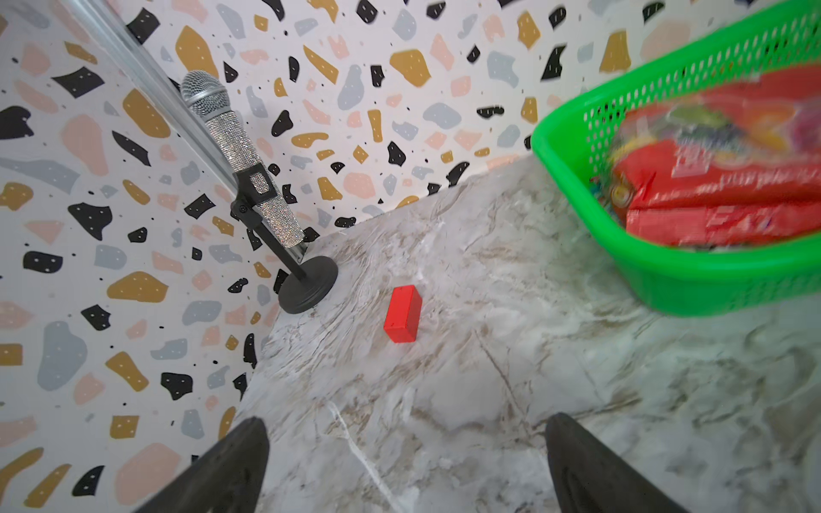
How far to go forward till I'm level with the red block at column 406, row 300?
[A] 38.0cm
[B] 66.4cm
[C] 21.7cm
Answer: [C]
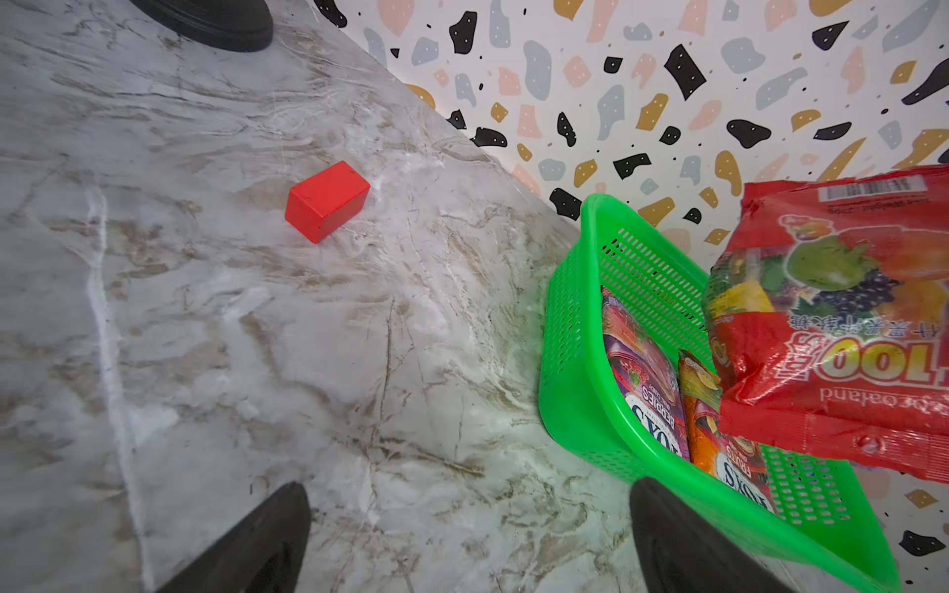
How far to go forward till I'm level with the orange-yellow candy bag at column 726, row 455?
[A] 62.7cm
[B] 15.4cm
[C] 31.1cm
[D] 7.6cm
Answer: [B]
